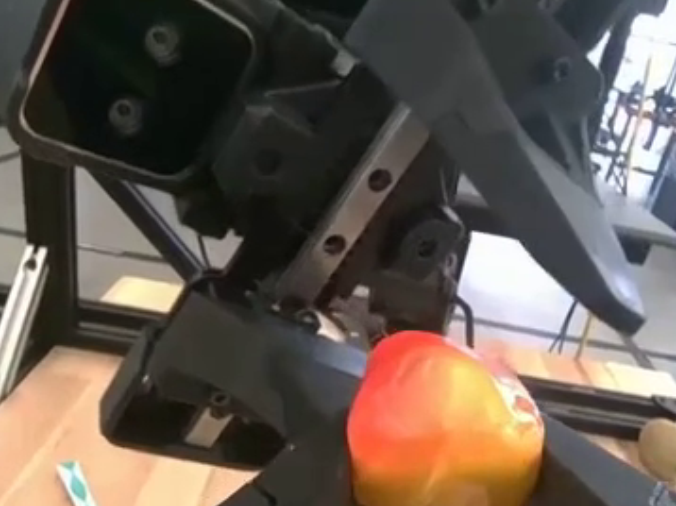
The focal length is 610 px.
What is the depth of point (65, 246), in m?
0.584
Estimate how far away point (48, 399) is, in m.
0.559
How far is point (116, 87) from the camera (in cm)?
13.4
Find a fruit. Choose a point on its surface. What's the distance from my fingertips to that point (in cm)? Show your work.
Where the fingertips would meet: pixel (451, 431), depth ≈ 10.9 cm
Fruit: pixel (444, 425), depth ≈ 8.4 cm
Ahead = object depth - fingertip depth = 8.4 - 10.9 = -2.5 cm
Right of the fingertips ≈ -0.3 cm
Down from the fingertips ≈ -0.5 cm
Distance = √(ahead² + right² + down²) = √((-2.5)² + (-0.3)² + (-0.5)²) = 2.6 cm
